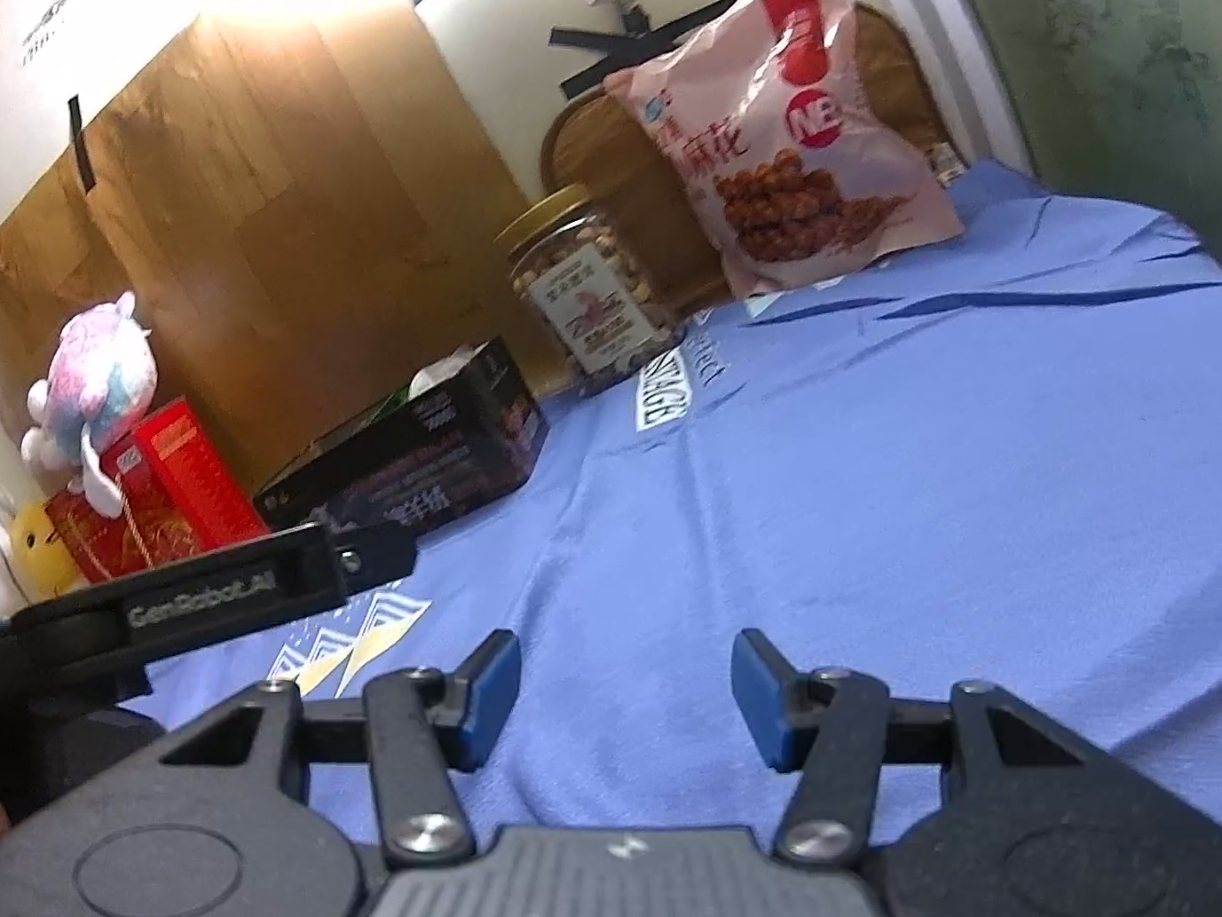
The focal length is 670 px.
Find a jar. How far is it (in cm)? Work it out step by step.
Position in the image: (574, 271)
Opposite edges: (543, 316), (633, 257)
Size in the image = √((633 - 543)² + (316 - 257)²) = 108 px
Physical size ≈ 8.4 cm
Distance = focal length × physical size / size in the image = 670 × 8.4 / 108 = 52.1 cm
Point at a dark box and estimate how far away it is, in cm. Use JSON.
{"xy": [441, 455], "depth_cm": 41.9}
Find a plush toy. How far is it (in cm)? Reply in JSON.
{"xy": [100, 383], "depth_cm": 48.0}
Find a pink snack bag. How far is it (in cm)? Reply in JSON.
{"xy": [800, 186], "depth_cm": 42.2}
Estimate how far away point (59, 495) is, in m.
0.53
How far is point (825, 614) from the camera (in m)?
0.20
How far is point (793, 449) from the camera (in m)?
0.29
